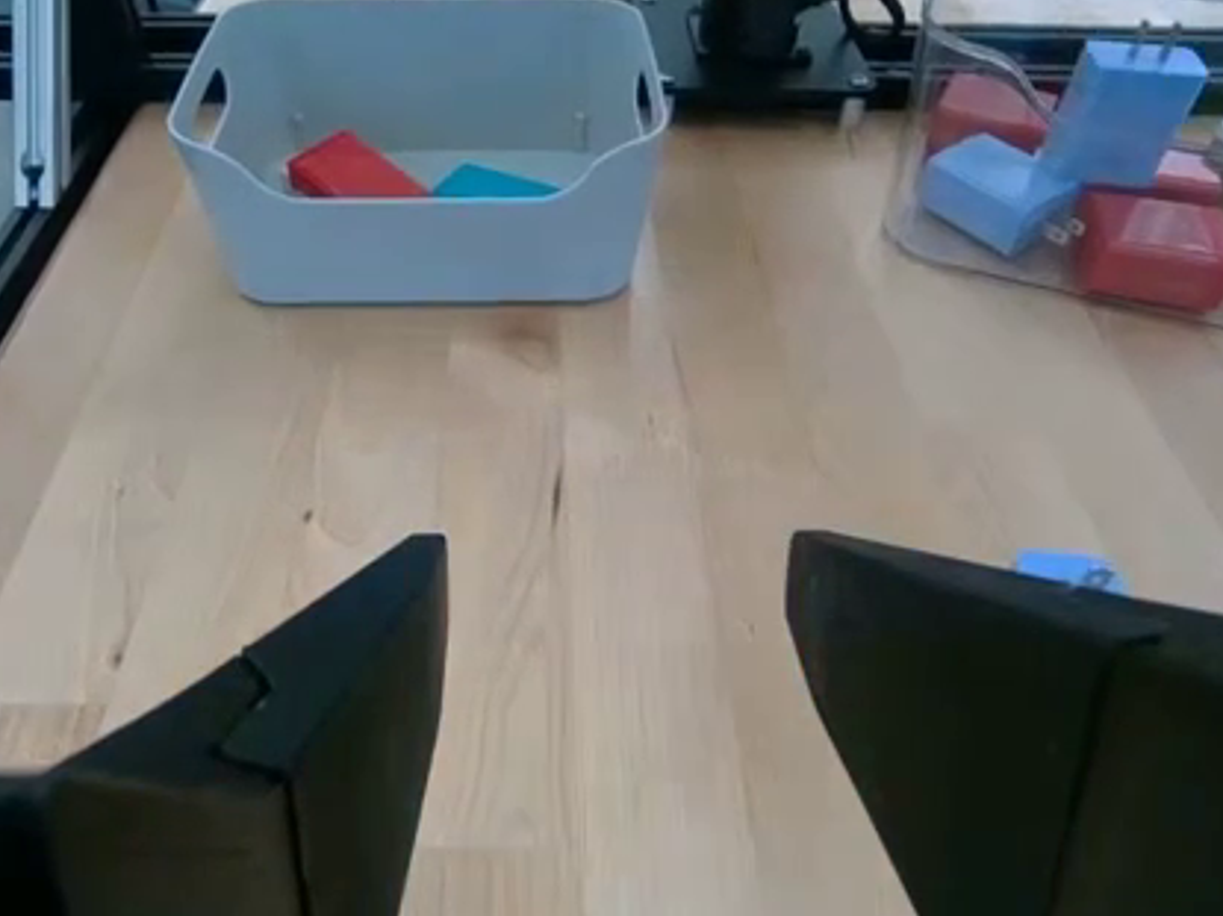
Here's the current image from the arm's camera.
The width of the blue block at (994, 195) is 58 mm.
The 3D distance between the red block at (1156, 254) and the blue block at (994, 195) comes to 71 mm.
